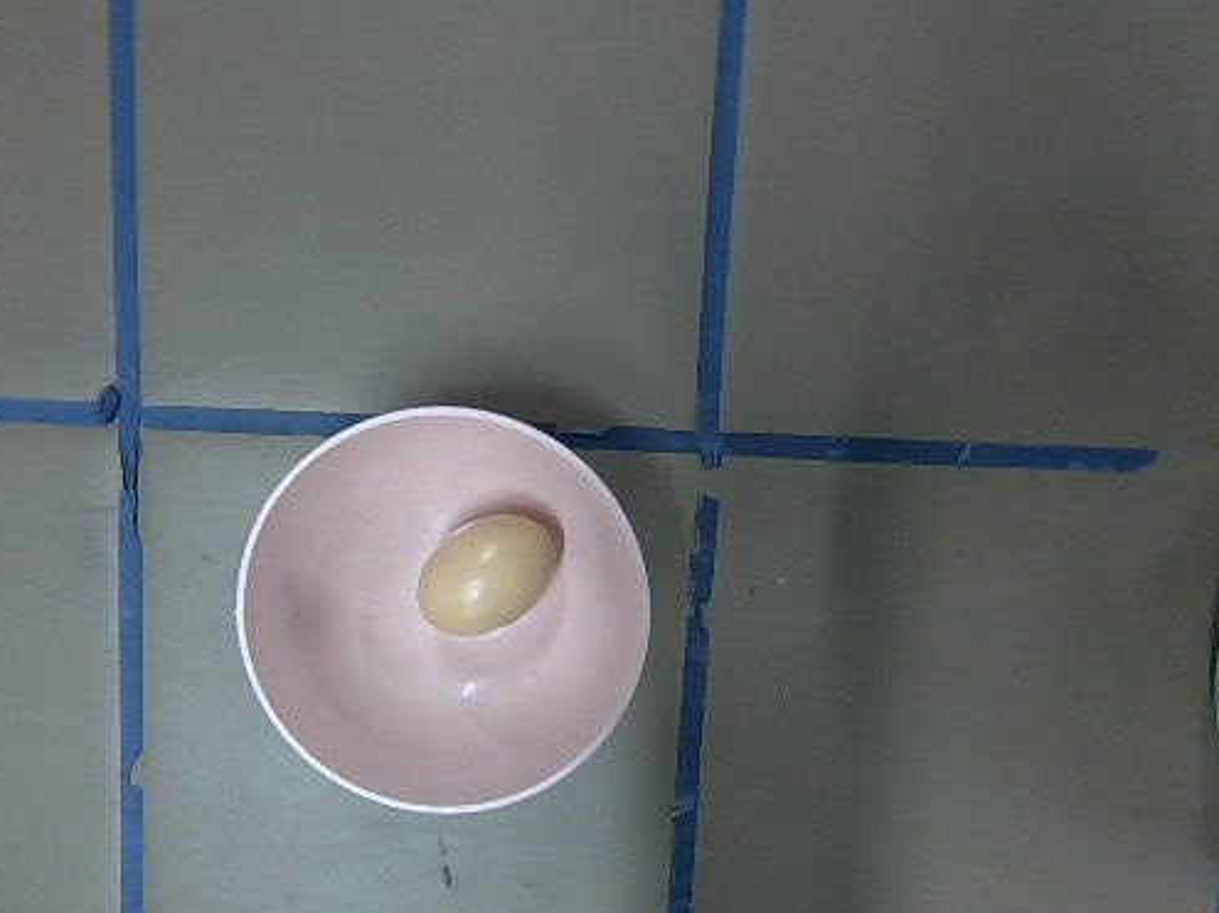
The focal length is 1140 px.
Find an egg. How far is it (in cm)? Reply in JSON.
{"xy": [488, 574], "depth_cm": 44.7}
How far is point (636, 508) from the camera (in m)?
0.478
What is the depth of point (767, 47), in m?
0.449
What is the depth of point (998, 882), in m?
0.499
